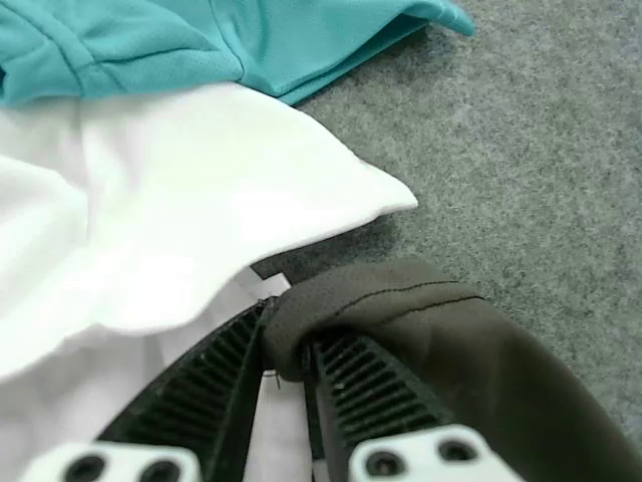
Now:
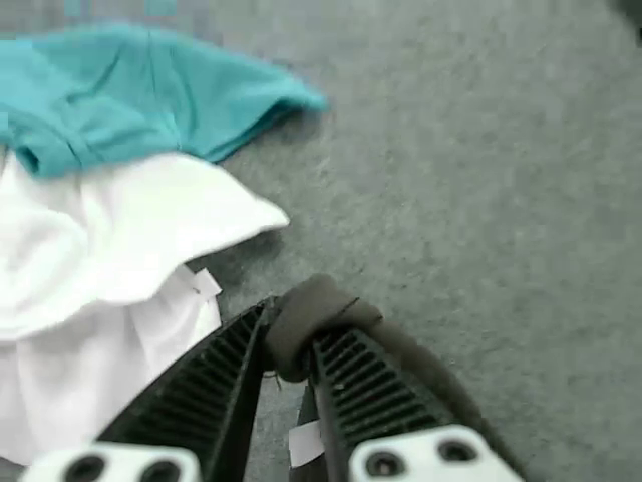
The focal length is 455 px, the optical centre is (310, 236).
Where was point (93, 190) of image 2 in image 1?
[102, 135]
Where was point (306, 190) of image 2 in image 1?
[431, 155]
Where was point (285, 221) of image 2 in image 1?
[411, 202]
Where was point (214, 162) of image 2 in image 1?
[292, 104]
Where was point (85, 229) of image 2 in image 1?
[86, 199]
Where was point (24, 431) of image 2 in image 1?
out of view
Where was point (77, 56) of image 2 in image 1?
out of view
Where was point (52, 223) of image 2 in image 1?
[28, 186]
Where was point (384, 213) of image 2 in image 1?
[551, 197]
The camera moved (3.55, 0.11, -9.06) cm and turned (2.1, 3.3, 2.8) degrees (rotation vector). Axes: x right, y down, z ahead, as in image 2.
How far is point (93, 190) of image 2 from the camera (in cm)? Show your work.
In image 1: (102, 135)
Lens distortion: small
Without the rotation = (102, 135) rotated by (-2.1, -3.3, -2.8) degrees = (67, 161)
Disparity in y = 161 - 190 = -29 px
Pixels from centre = 161 - 236 = -75 px
Depth = (focal length * move down - pixels from centre * move ahead) / disparity = (455 * 0.11 - (-75) * (-9.06)) / (-29) = (50.05 - 679.5) / (-29) = -629.45 / (-29) = 21.7 cm
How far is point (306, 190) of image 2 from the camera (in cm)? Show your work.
In image 1: (431, 155)
Lens distortion: small
Without the rotation = (431, 155) rotated by (-2.1, -3.3, -2.8) degrees = (399, 168)
Disparity in x = 399 - 306 = 93 px
Pixels from centre = 399 - 310 = 89 px
Depth = (focal length * move right - pixels from centre * move ahead) / disparity = (455 * 3.55 - 89 * (-9.06)) / 93 = (1615.25 - (-806.34)) / 93 = 2421.59 / 93 = 26.0 cm
